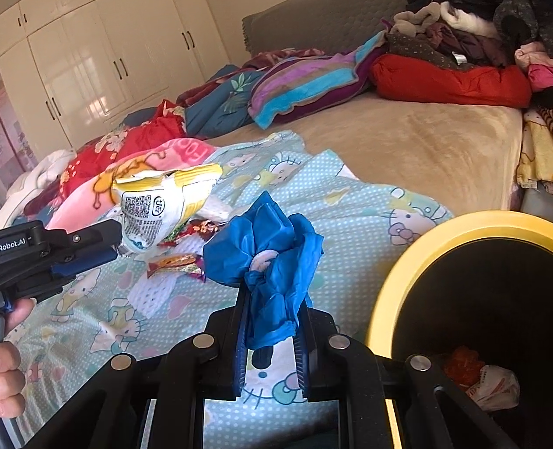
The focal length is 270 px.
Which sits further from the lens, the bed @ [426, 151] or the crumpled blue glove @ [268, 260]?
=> The more distant is the bed.
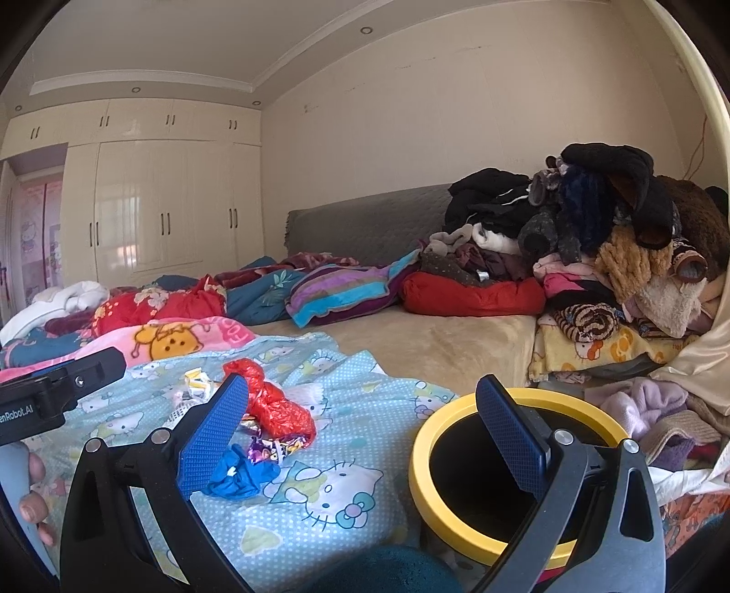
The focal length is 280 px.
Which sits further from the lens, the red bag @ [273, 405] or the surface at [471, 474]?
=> The more distant is the red bag @ [273, 405].
